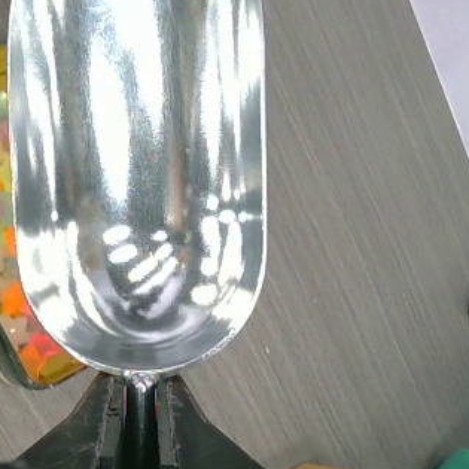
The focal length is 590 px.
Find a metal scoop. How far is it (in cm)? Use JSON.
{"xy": [137, 55], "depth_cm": 12.1}
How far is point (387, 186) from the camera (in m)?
0.512
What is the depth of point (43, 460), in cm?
8.5
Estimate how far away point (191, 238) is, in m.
0.127
